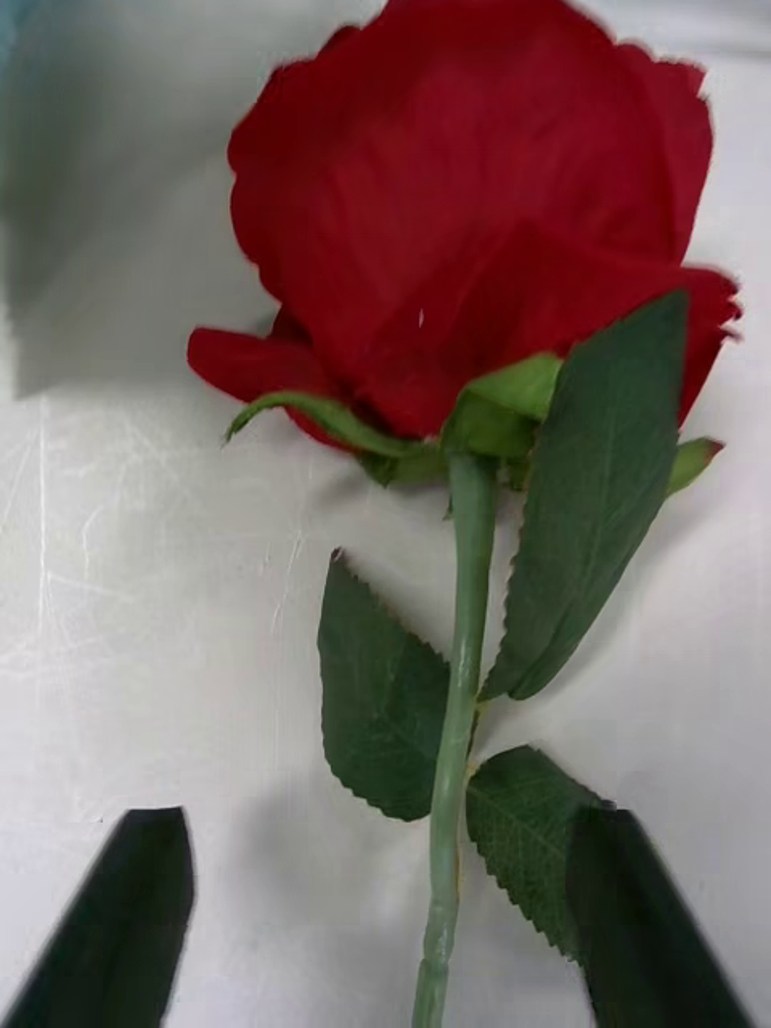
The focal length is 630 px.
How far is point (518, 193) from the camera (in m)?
0.082
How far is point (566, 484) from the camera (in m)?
0.090
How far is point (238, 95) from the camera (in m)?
0.149
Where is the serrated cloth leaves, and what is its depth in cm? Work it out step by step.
Position in the image: (387, 693)
Endpoints: (322, 685), (447, 685)
Span in the image = 447 - 322 = 125 px
Actual span ≈ 2.5 cm
Depth = focal length * actual span / span in the image = 630 * 2.5 / 125 = 12.6 cm
